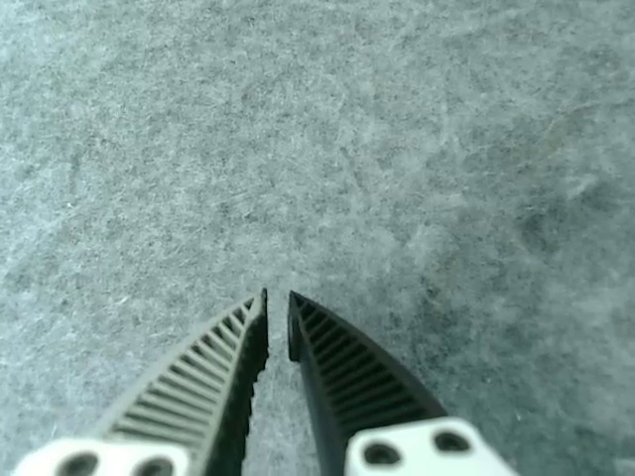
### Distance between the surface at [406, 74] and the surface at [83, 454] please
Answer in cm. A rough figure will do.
17 cm

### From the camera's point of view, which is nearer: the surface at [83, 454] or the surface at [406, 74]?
the surface at [83, 454]

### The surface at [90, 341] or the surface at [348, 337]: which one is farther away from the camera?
the surface at [90, 341]

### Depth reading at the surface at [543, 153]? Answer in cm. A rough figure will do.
17 cm

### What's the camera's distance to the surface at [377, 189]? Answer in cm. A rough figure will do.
18 cm

